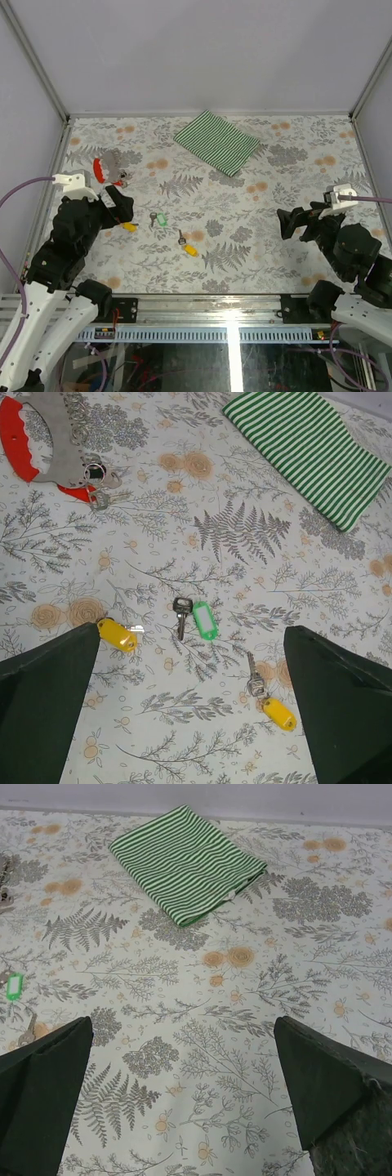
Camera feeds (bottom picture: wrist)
depth from camera for the spot at [225, 1123]
Answer in cm. A rough figure will do. Just the number.

37

Between the spot at [221, 810] and the spot at [25, 1050], which is nearer the lens?

spot at [25, 1050]

Work out how far the spot at [115, 928] is from the camera's viewpoint. Answer in cm. A rough figure will do. Just the number.

55

what depth is the folded green striped cloth @ [185, 862] at
Answer in cm. A rough figure will do. Just the number.

61

Compare the spot at [145, 959] with the spot at [153, 1033]: which one is closer to the camera?

spot at [153, 1033]

